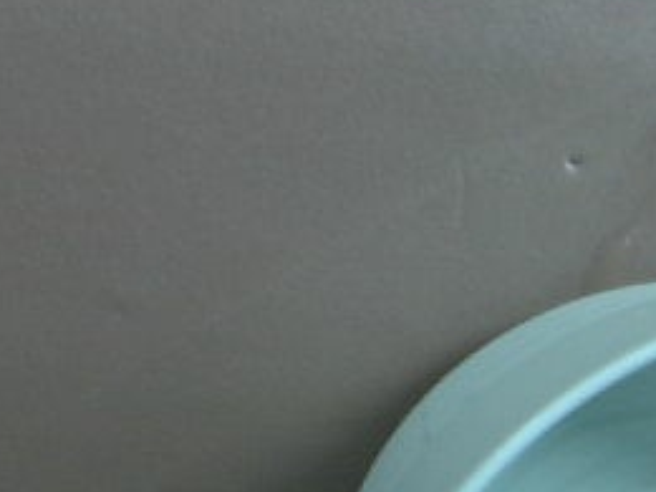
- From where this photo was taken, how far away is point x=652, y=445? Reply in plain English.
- 178 mm from the camera.
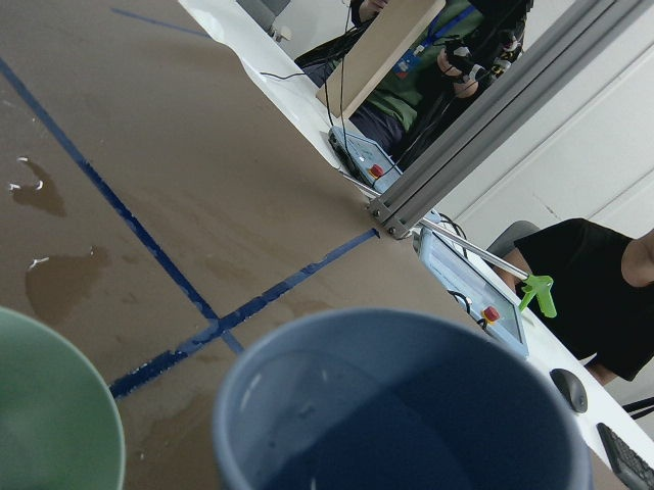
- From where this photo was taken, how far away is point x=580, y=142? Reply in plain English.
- 2246 mm from the camera.
